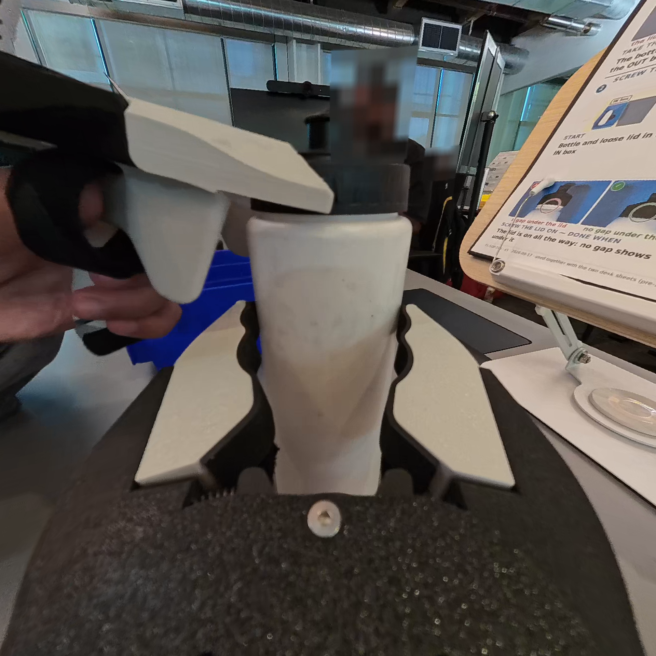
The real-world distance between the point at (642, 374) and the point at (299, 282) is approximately 44.6 cm.
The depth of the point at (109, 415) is 26.6 cm.
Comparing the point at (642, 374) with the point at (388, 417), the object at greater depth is the point at (642, 374).
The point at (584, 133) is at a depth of 23.9 cm.
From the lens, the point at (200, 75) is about 393.6 cm away.
